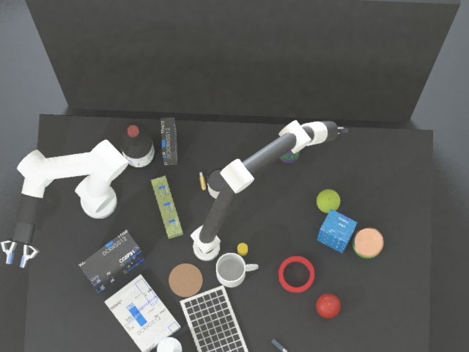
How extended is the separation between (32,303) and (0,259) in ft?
3.01

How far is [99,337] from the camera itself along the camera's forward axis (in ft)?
15.52

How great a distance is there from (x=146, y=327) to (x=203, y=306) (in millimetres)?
168

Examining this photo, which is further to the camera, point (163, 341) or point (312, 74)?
point (312, 74)

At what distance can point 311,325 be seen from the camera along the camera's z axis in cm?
473.5

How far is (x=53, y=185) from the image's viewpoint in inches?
189.50

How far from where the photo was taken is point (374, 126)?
18.779 ft

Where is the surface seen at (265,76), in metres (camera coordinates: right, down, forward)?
(0.096, -0.305, 5.211)

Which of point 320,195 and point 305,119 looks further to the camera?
point 305,119

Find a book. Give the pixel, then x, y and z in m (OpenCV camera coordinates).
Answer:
(142, 314), at (-0.255, 0.383, 4.706)

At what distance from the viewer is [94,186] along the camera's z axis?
4.57 m

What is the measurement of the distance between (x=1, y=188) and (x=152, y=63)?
34.16 inches

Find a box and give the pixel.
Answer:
(112,261)

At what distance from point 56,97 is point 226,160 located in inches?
43.59

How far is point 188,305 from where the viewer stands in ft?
15.52

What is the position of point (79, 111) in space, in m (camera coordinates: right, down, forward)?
(-0.523, -0.217, 5.735)

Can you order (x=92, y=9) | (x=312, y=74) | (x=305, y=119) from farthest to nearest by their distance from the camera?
(x=305, y=119) → (x=312, y=74) → (x=92, y=9)

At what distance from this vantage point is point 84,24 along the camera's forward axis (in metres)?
4.73

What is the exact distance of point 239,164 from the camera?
408.3 centimetres
